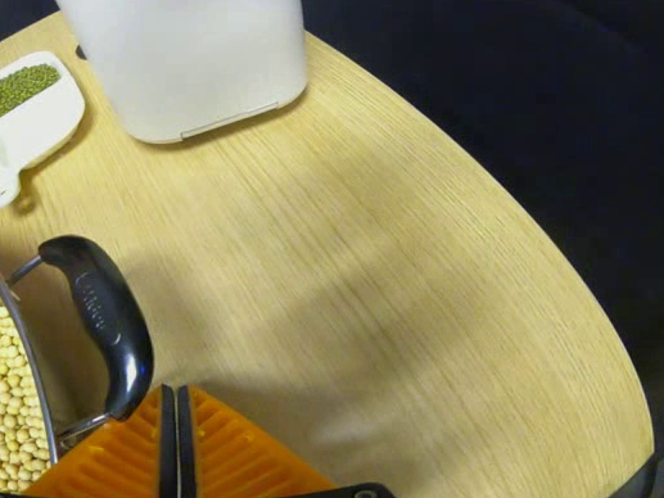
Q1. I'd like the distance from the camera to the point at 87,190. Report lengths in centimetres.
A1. Its depth is about 20.3 centimetres.

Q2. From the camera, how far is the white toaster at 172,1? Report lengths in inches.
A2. Approximately 5.3 inches.

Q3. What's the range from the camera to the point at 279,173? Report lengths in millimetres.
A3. It's about 212 millimetres away.

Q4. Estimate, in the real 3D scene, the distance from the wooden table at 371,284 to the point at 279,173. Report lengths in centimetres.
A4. About 8.1 centimetres.

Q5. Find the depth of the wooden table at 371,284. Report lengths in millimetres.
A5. Close to 187 millimetres.

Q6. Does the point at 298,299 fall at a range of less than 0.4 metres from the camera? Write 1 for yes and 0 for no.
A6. 1

